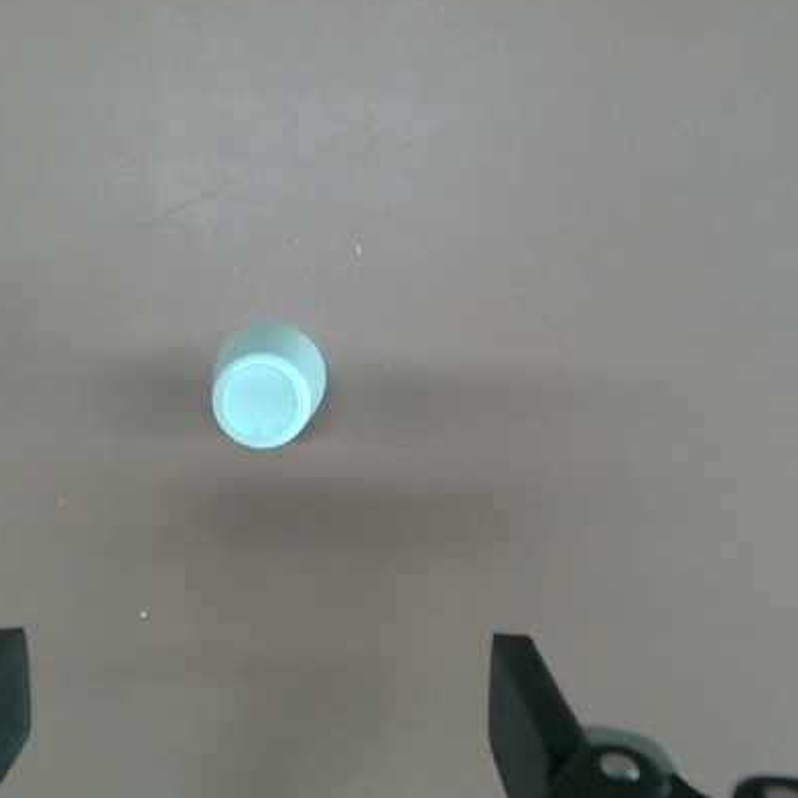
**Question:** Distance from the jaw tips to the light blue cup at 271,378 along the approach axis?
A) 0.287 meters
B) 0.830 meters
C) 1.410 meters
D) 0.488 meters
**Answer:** A

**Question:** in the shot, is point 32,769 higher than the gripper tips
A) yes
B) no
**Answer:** B

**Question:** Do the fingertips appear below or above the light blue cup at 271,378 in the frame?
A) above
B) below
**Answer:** B

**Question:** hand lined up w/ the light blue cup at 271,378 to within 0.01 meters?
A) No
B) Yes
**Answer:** A

